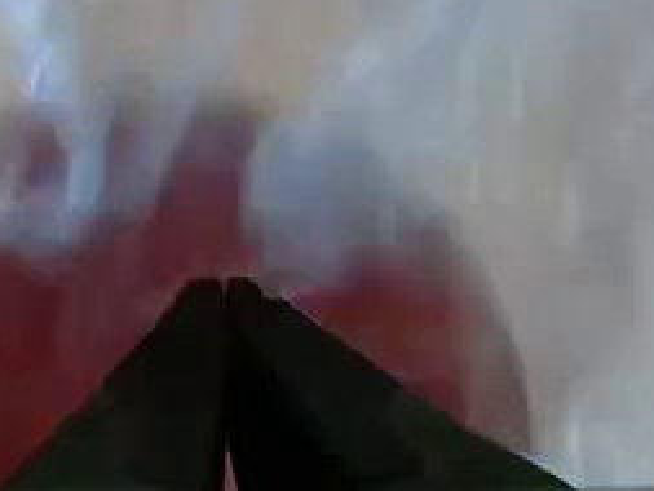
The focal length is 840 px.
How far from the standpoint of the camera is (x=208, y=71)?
18.8 cm

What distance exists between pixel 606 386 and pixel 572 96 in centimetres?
6.6

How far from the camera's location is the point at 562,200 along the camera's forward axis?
0.668ft

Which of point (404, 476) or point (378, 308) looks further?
point (378, 308)

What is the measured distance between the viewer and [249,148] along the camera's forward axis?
191 millimetres

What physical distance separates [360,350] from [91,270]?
0.06m

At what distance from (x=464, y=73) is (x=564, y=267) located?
1.95 inches

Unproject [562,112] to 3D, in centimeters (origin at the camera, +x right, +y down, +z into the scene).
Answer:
(5.1, -3.0, 20.1)

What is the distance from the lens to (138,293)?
191 millimetres

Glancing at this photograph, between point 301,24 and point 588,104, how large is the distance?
0.07 meters

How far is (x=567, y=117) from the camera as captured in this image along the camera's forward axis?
20.2cm

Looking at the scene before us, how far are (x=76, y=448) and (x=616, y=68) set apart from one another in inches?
6.75

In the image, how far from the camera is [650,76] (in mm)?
203

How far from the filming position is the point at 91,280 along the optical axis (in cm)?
18.9

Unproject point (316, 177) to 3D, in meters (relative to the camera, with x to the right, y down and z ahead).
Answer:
(-0.003, -0.016, 0.195)

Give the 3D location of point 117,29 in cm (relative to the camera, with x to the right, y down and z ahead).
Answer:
(-4.7, -4.9, 18.4)

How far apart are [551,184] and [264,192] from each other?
0.07 metres

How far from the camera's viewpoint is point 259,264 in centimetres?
19.5

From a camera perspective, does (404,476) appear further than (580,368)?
No

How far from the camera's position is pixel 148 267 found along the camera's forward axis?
0.19 meters
